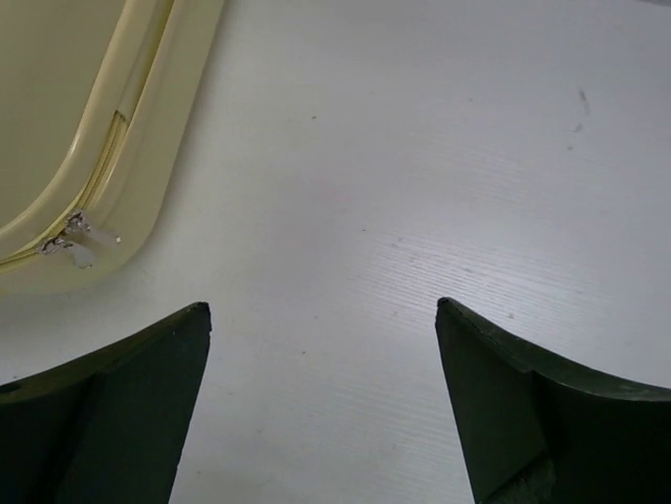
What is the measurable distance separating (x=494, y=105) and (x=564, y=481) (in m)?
0.349

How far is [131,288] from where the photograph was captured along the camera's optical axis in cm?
33.0

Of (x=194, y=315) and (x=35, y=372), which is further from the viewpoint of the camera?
(x=35, y=372)

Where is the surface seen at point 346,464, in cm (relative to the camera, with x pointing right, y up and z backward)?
(0.6, -14.7, -28.9)

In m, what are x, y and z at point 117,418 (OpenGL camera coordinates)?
(-0.046, -0.034, -0.087)

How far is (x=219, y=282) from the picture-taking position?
12.89 inches

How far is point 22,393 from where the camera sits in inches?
2.81

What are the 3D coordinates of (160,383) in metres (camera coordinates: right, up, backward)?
(-0.046, -0.034, -0.108)

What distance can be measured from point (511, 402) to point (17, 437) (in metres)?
0.087

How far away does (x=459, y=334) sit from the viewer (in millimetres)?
121

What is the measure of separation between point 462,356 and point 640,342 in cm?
26.5

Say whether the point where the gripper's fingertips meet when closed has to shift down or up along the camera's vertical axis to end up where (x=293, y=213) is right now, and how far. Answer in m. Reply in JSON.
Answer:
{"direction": "up", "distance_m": 0.053}

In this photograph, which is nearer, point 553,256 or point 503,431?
point 503,431

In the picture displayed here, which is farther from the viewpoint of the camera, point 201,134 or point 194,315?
point 201,134

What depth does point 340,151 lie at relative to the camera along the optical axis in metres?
0.352

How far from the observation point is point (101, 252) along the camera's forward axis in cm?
26.3

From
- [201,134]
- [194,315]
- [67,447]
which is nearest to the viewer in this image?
[67,447]

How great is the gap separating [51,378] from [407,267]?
267 mm

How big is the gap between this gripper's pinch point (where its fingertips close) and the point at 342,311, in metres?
0.170

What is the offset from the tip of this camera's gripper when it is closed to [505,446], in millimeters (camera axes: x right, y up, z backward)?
(42, -22, 60)

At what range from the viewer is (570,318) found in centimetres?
30.8

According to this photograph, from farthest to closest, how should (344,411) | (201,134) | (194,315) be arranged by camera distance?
1. (201,134)
2. (344,411)
3. (194,315)

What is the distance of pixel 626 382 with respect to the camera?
0.250 ft

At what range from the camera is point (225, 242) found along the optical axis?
0.336 m

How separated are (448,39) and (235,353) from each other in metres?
0.332

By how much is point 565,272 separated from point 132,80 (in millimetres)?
329

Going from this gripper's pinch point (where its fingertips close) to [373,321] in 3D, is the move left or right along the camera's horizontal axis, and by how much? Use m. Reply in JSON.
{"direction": "right", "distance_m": 0.033}
